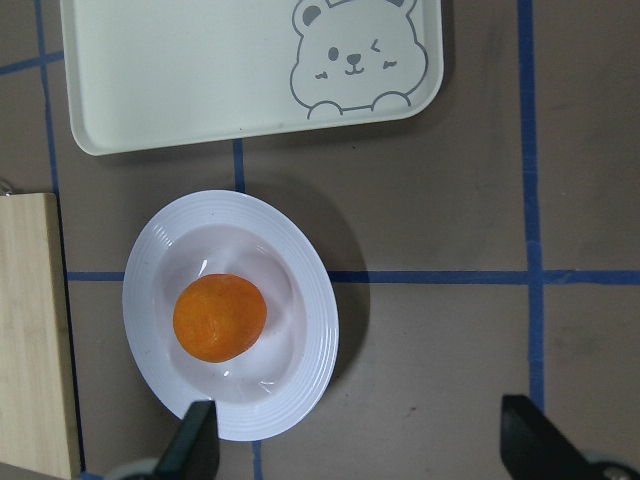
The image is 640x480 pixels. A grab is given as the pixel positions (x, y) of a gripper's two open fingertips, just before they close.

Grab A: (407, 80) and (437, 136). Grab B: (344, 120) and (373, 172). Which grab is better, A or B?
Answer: A

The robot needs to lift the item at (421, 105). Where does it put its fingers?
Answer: [[393, 97], [407, 134]]

